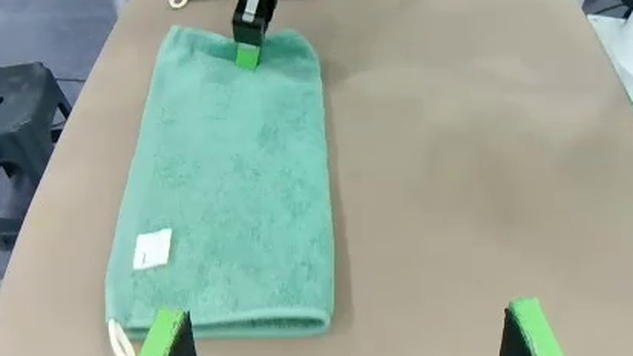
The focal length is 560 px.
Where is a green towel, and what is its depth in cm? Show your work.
Position in the image: (229, 172)
Edges: (127, 182), (328, 182)
Apparent size = 328 - 127 = 201 px
Real size ≈ 17.1 cm
Distance = focal length · real size / apparent size = 560 · 17.1 / 201 = 47.6 cm
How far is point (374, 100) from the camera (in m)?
0.55
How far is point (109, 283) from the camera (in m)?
0.39
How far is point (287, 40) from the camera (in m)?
0.57
